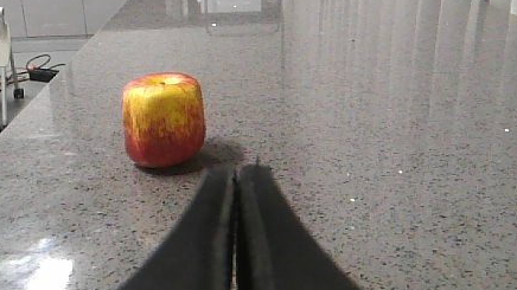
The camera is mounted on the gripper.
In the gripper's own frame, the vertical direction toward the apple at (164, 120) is down.
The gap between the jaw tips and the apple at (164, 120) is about 31.6 centimeters.
